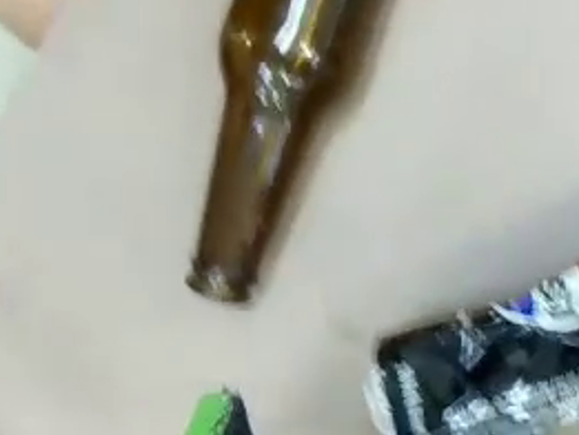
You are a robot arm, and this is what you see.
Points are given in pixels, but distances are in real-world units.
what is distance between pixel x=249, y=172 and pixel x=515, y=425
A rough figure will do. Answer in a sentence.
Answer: The distance is about 122 millimetres.
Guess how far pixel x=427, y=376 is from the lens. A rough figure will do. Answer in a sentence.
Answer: The depth is 239 millimetres.
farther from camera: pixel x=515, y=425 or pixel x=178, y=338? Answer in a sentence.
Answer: It would be pixel x=178, y=338.
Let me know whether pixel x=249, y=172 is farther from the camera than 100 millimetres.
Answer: Yes.
